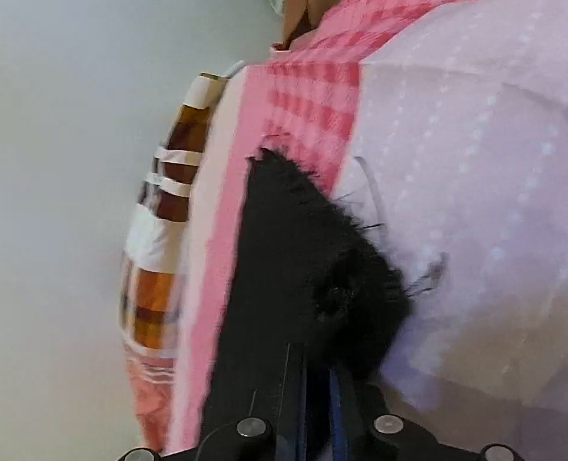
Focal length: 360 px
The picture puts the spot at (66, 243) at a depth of seventy-three centimetres.
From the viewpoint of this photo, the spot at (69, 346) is eighty centimetres away.
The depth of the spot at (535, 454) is seven centimetres.
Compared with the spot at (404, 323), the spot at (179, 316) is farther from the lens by fifty-eight centimetres.
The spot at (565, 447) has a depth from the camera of seven centimetres.
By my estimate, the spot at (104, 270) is seventy-seven centimetres from the camera.
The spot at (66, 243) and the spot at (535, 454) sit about eighty-seven centimetres from each other.
